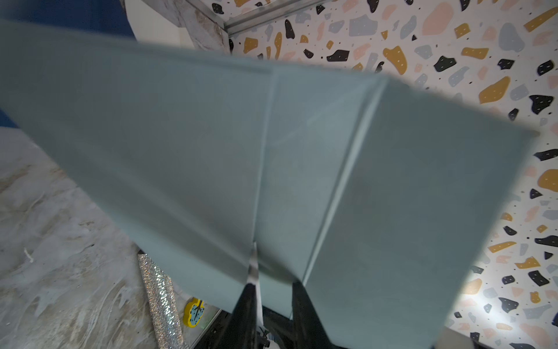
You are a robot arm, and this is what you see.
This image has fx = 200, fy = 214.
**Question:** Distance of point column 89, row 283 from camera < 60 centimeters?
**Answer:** Yes

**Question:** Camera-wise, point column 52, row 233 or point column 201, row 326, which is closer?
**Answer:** It's point column 52, row 233.

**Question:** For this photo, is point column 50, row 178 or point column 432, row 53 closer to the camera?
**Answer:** Point column 50, row 178 sits closer.

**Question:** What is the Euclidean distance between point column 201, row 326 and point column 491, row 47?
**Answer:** Around 89.1 centimeters.

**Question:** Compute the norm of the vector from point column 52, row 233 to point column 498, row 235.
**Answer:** Straight line: 91.0 centimeters.

